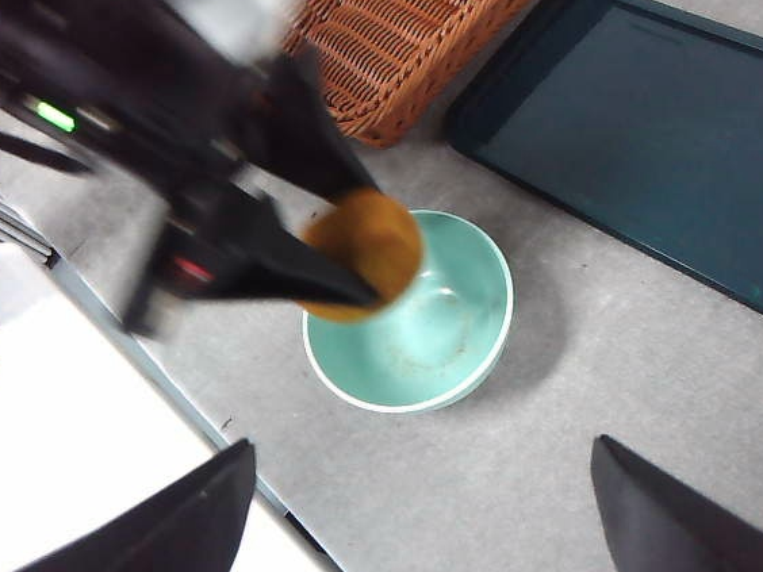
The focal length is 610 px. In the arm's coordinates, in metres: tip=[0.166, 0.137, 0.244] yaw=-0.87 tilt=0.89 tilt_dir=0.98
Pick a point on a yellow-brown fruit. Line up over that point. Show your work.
Yellow-brown fruit: at (368, 245)
Where the gripper would land: (557, 559)
Error right in the image ≈ -0.050 m
Error up in the image ≈ 0.109 m
Image right, in the arm's axes = (cos(yaw), sin(yaw)) = (cos(-0.87), sin(-0.87)) = (0.645, -0.764)
Image up, in the arm's axes = (-sin(yaw), cos(yaw)) = (0.764, 0.645)
Move = error right × image right + error up × image up = -0.050 × (0.645, -0.764) + 0.109 × (0.764, 0.645) = (0.051, 0.109) m
New position = tip + move = (0.166, 0.137) + (0.051, 0.109) = (0.217, 0.246) m
Length of the move = √(0.051² + 0.109²) = 0.120 m
Lined up to begin with (within 0.02 m)? 0.120 ≥ 0.02, so no
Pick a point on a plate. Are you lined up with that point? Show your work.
Plate: at (656, 137)
Where the gripper would land: (557, 559)
Error right in the image ≈ 0.085 m
Error up in the image ≈ 0.245 m
Image right, in the arm's axes = (cos(yaw), sin(yaw)) = (cos(-0.87), sin(-0.87)) = (0.645, -0.764)
Image up, in the arm's axes = (-sin(yaw), cos(yaw)) = (0.764, 0.645)
Move = error right × image right + error up × image up = 0.085 × (0.645, -0.764) + 0.245 × (0.764, 0.645) = (0.242, 0.093) m
New position = tip + move = (0.166, 0.137) + (0.242, 0.093) = (0.408, 0.230) m
Length of the move = √(0.242² + 0.093²) = 0.259 m
Lined up (within 0.02 m)? 0.259 ≥ 0.02, so no
